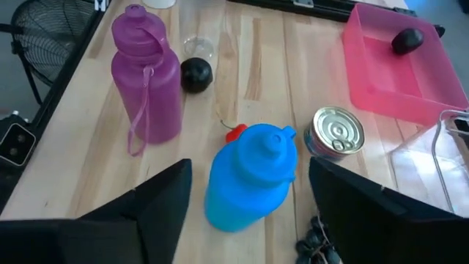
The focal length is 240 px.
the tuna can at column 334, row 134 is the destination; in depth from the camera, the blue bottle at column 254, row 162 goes farther
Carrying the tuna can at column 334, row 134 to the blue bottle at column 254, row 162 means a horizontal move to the left in the frame.
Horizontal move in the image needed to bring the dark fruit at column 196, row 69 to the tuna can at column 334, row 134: right.
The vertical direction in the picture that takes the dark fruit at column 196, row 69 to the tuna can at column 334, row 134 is down.
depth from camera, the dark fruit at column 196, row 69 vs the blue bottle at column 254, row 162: farther
